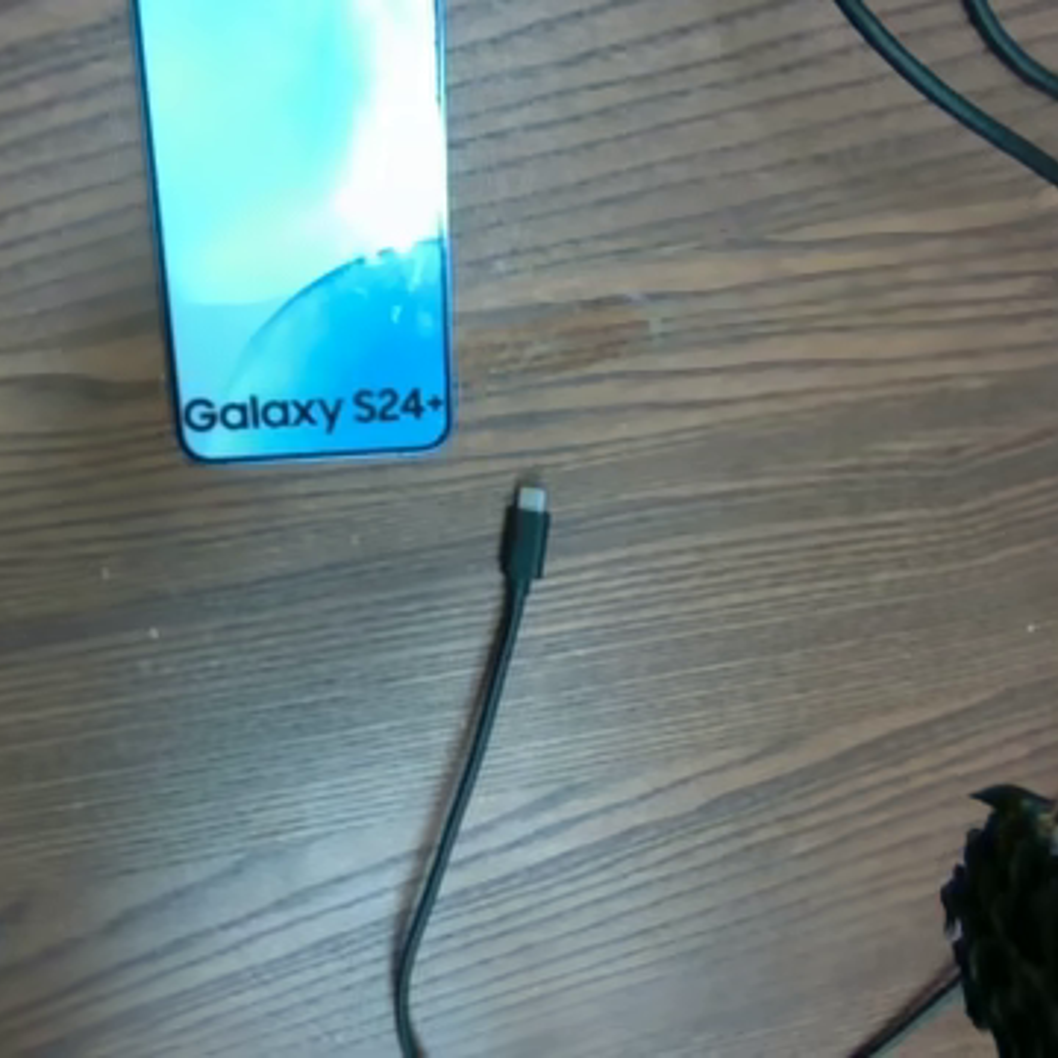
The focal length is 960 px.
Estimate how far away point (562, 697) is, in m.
0.305
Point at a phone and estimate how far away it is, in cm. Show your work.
Position in the image: (295, 218)
Endpoints: (157, 233), (447, 217)
Size in pixels = √((447 - 157)² + (233 - 217)²) = 290 px
Physical size ≈ 7.5 cm
Depth = focal length · physical size / size in pixels = 960 · 7.5 / 290 = 24.8 cm
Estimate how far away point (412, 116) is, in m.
0.242
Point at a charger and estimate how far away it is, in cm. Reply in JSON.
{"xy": [495, 662], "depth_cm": 29.7}
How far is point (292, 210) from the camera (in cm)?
24.5
